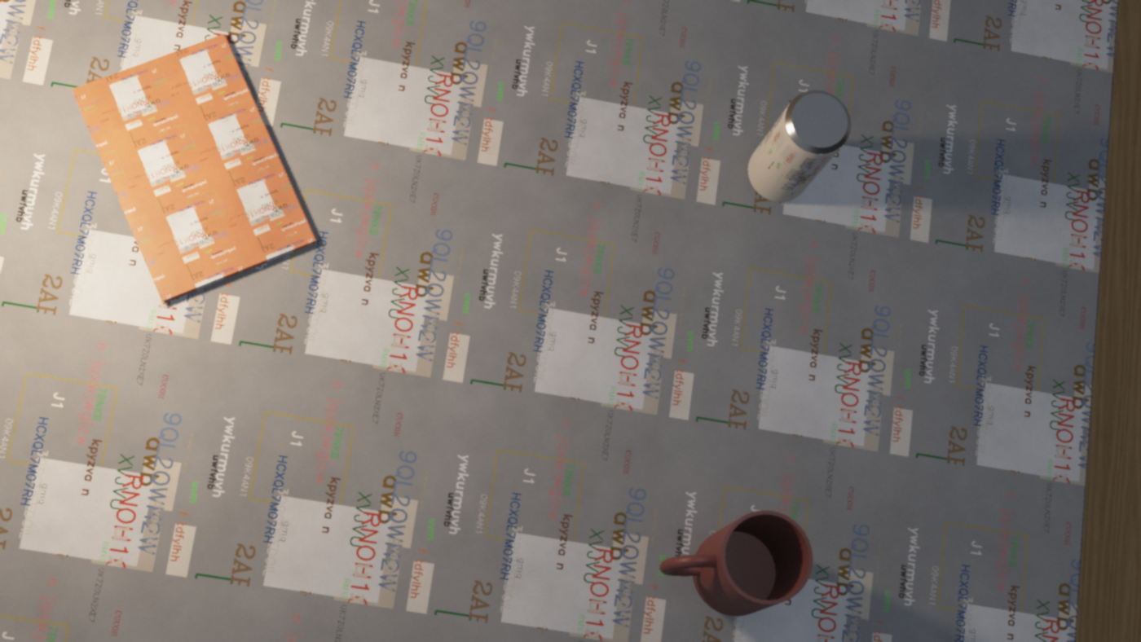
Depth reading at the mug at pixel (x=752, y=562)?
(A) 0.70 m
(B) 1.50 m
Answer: B
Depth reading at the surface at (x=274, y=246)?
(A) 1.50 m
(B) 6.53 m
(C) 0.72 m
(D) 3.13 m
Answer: A
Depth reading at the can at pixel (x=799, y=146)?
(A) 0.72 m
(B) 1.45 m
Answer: B
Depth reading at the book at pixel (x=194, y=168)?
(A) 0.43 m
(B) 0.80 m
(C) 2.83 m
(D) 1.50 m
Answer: D
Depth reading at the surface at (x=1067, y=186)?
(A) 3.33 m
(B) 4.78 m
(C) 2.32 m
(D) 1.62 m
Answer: D
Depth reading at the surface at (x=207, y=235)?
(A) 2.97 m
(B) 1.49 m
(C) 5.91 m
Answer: B
